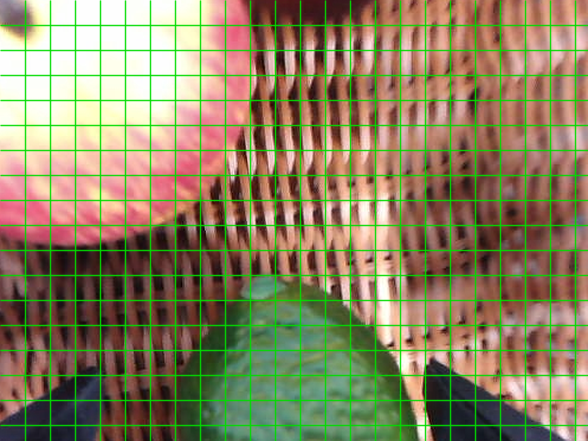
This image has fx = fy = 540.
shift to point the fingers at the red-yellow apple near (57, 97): Left 0.032 m; up 0.064 m.
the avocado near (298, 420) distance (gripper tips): 0.025 m.
